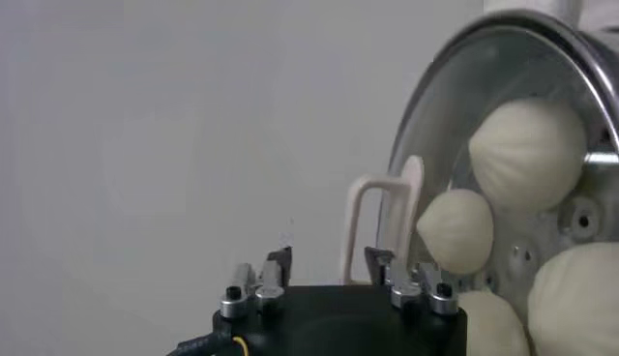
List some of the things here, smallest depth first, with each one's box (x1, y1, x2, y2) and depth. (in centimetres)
- white steamed bun: [528, 243, 619, 356], 14.2 cm
- white steamed bun: [469, 99, 586, 212], 19.0 cm
- white steamed bun: [458, 291, 529, 356], 21.2 cm
- metal steamer pot: [389, 11, 619, 325], 24.3 cm
- white steamed bun: [417, 190, 493, 274], 26.7 cm

